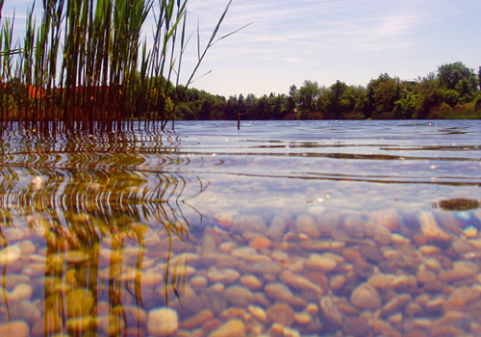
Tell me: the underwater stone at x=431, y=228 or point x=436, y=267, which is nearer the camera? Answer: point x=436, y=267
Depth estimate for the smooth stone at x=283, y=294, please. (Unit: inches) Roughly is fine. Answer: approx. 32 in
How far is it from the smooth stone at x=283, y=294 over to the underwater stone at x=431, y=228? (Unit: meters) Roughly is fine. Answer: approx. 0.37 m
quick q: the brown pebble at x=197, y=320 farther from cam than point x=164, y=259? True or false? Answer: false
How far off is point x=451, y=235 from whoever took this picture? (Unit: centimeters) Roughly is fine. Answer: approx. 98 cm
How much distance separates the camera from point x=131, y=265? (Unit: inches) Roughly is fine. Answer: approx. 35 in
